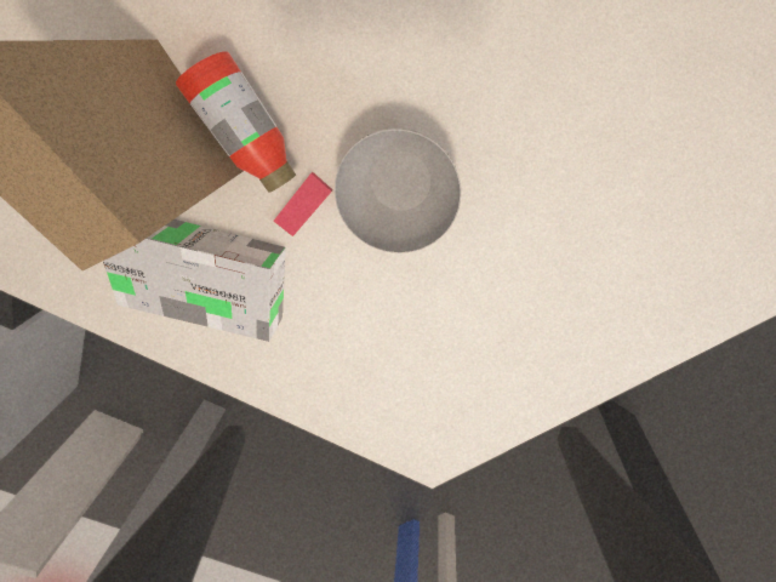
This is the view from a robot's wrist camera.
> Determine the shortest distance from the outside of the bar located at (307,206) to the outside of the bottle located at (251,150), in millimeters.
about 12 millimetres
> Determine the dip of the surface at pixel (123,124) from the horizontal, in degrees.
about 90 degrees
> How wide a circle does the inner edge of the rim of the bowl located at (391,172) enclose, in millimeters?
about 104 millimetres
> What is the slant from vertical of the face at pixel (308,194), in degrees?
about 90 degrees
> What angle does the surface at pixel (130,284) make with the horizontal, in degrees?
about 0 degrees
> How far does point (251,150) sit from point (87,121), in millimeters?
about 99 millimetres
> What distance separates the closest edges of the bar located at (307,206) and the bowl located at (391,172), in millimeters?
about 27 millimetres
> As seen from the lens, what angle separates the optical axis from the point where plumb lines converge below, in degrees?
about 37 degrees
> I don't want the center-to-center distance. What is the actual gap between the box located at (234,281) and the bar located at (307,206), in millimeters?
about 20 millimetres
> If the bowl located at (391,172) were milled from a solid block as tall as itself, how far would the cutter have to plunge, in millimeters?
about 38 millimetres
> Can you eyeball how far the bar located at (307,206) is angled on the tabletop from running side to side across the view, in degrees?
about 47 degrees
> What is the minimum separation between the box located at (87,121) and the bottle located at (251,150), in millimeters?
about 10 millimetres
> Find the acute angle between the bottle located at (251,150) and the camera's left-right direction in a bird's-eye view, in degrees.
about 62 degrees
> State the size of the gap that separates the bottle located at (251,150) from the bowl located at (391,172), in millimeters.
about 42 millimetres
